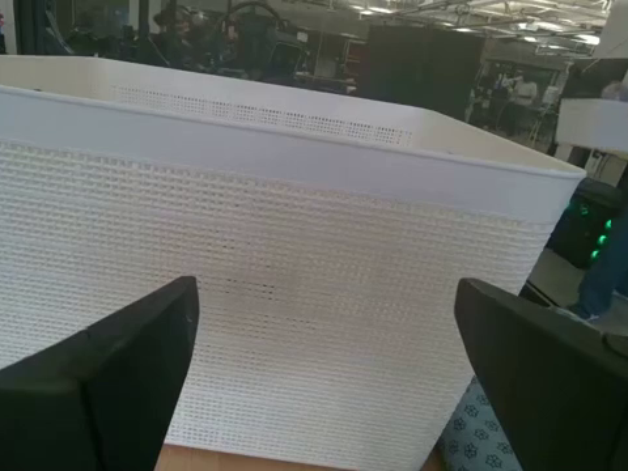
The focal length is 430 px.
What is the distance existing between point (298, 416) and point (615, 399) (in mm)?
227

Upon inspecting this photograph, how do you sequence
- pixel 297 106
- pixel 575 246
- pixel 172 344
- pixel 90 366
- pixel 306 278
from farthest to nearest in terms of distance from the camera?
pixel 575 246, pixel 297 106, pixel 306 278, pixel 172 344, pixel 90 366

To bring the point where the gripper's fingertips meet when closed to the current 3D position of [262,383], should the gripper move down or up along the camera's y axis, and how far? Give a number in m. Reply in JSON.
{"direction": "down", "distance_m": 0.070}

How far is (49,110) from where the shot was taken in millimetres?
183

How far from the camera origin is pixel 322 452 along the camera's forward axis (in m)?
0.28

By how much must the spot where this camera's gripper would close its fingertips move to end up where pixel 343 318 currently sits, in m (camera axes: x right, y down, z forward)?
(0.012, 0.026, 0.122)

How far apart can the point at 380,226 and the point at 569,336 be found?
0.14m

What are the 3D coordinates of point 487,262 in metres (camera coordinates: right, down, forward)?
(0.086, 0.013, 0.219)

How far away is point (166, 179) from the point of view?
0.649ft

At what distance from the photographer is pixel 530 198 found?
0.21m

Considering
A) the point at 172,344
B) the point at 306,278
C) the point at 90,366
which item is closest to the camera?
the point at 90,366

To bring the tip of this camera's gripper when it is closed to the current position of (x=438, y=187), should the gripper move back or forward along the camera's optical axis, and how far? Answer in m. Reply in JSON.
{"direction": "forward", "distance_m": 0.093}

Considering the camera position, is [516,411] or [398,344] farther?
[398,344]

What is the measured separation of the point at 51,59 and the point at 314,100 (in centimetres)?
24.9

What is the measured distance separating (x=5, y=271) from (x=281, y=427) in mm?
183

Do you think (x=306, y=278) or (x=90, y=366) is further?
(x=306, y=278)

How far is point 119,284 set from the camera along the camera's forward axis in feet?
0.72

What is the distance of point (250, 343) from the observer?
9.38 inches

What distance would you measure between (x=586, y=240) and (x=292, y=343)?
398.0 centimetres

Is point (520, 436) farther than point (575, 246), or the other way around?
point (575, 246)

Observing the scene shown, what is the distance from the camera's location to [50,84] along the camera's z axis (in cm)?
36.7

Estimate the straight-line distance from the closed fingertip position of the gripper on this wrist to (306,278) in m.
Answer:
0.11

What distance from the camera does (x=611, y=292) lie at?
2800mm

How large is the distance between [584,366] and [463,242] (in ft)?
0.50

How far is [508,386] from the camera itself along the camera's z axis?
0.09m

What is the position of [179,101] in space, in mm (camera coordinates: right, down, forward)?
(-146, -145, 450)

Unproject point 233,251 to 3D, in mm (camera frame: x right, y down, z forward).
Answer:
(-41, 8, 214)
